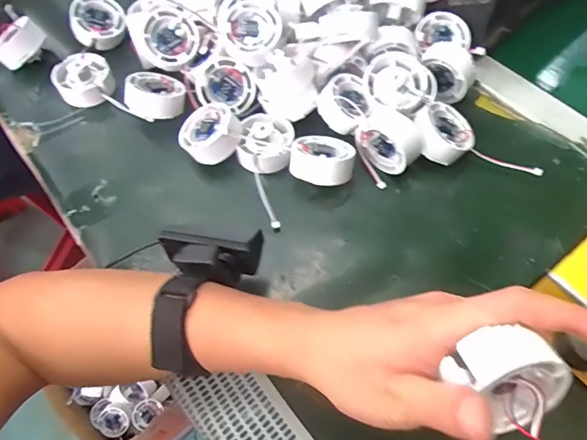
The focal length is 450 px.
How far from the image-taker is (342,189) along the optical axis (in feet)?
1.33

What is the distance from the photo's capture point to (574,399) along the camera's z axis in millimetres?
309

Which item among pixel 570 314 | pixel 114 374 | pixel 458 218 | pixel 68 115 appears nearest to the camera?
pixel 570 314

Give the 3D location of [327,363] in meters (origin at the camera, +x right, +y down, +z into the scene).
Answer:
(0.018, 0.077, 0.242)

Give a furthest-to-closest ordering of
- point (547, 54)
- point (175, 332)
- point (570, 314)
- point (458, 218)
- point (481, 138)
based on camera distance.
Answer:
point (547, 54) > point (481, 138) > point (458, 218) > point (175, 332) > point (570, 314)

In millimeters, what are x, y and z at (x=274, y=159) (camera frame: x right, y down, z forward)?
(-17, -55, 408)

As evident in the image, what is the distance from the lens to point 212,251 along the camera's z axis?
304mm

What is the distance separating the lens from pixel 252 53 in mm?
423

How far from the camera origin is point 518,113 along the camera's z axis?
45.3 cm

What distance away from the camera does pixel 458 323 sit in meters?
0.22

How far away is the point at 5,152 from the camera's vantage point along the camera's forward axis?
804 mm

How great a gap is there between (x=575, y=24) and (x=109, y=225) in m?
0.65

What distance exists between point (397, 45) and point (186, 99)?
214mm

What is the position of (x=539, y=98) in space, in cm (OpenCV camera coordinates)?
(25.6, -12.7, 46.8)

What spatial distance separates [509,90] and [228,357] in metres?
0.40

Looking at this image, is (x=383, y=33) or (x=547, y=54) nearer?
(x=383, y=33)

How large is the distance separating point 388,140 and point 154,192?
0.24m

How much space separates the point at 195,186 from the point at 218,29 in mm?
162

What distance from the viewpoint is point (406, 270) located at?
36.0 cm

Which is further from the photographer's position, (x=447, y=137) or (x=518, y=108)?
(x=518, y=108)

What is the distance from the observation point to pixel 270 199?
398 millimetres

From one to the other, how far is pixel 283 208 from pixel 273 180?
0.098 feet

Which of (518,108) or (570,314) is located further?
(518,108)
